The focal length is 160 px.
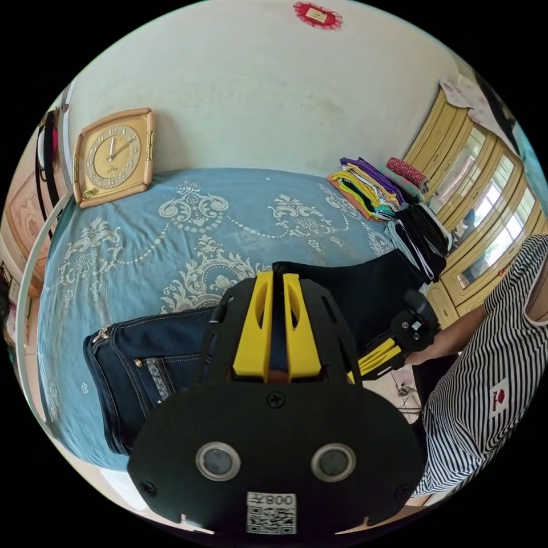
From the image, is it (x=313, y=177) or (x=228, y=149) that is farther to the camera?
(x=313, y=177)

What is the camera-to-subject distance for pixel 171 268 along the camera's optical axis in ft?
1.330

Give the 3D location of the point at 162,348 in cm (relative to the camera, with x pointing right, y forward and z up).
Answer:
(-22.8, 25.8, -13.8)

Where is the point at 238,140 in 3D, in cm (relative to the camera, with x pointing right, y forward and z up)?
(-21.2, 69.1, 78.8)

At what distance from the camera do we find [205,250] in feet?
1.540

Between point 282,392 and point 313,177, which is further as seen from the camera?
point 313,177

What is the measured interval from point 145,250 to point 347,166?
1.232 meters

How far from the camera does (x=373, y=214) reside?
0.888m

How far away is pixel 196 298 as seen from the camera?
0.384 m

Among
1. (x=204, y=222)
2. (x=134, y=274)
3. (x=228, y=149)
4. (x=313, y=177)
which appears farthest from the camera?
(x=313, y=177)

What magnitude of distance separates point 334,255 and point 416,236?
1.971 feet

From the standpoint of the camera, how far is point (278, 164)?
920 mm

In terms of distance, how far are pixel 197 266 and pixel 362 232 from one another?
2.765ft

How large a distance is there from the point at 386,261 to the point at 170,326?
2.973 ft

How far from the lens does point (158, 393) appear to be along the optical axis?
0.211 m

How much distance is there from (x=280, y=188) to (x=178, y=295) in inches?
29.30

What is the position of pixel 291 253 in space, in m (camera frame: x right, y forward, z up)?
(0.057, 0.560, 0.092)

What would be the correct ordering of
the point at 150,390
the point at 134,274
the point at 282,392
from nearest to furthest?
1. the point at 282,392
2. the point at 150,390
3. the point at 134,274

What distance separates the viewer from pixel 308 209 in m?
0.762

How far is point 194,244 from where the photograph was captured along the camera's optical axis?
47.1cm

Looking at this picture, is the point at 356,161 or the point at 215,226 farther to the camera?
the point at 356,161

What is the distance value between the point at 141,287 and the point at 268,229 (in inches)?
18.63

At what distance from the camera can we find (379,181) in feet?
2.476
